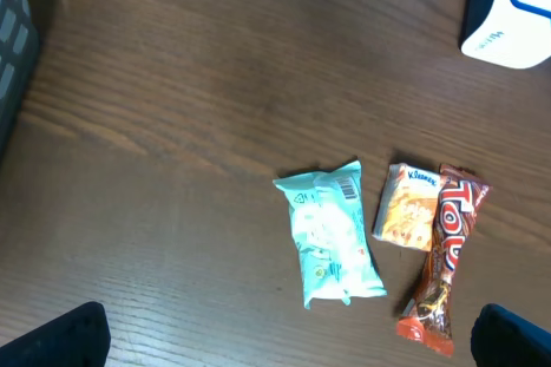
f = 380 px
Question: How far does the hand have to reach forward to get level with the green packet located at [323, 194]?
Answer: 9.2 inches

Question: Figure out whether the green packet located at [323, 194] lies left or right of the hand.
Answer: right

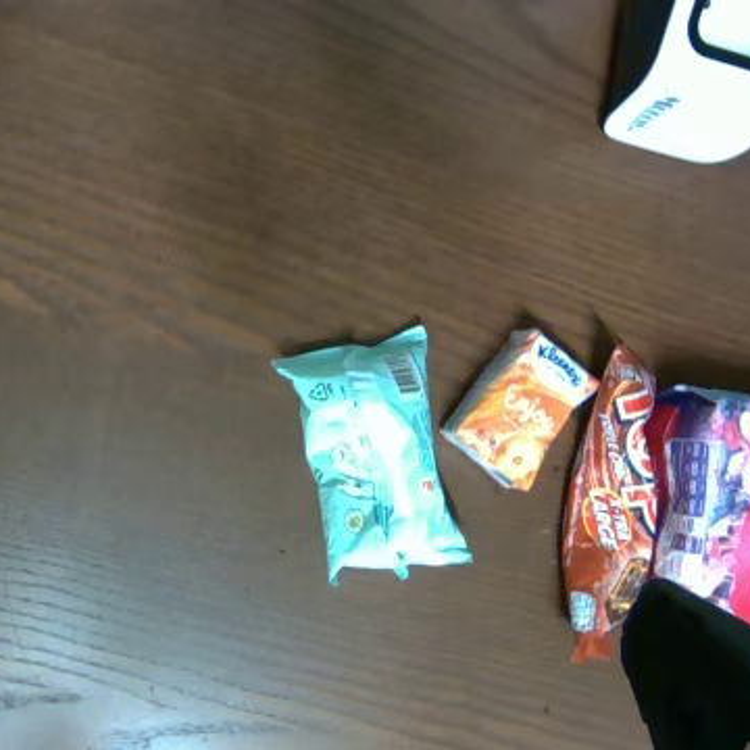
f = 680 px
Question: How far does the hand have to reach forward to get level with the green packet located at [361, 384]?
Answer: 9.2 inches

Question: Figure out whether the orange snack packet located at [532, 386] lies left or right of the hand.
Answer: right

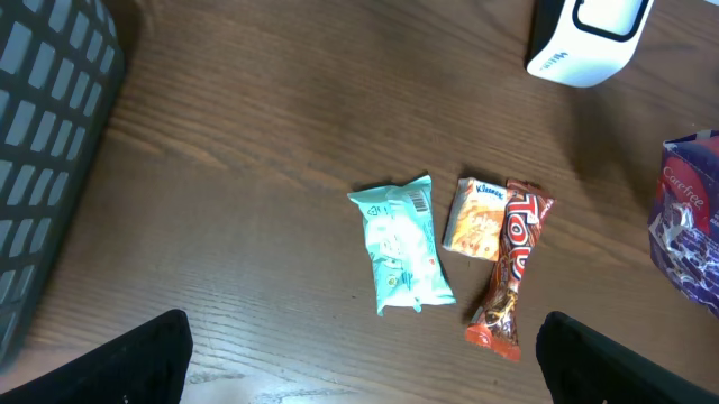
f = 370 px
Question: How far does the hand have to reach forward to get level with the green packet located at [396, 207]?
Answer: 9.2 inches

Question: Figure out whether the green packet located at [396, 207] lies left or right of the hand.
Answer: right

